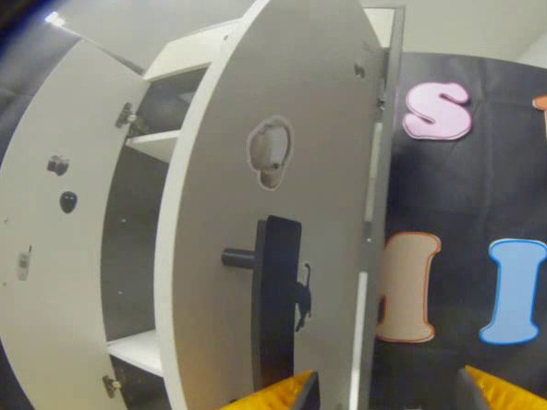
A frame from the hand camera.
The camera sees the surface at x=151, y=150 at a depth of 24.4 inches.
The surface at x=421, y=113 has a depth from the camera of 29.0 inches.
The additional distance from the camera to the surface at x=417, y=94, beyond the surface at x=381, y=224, is 17.0 inches.
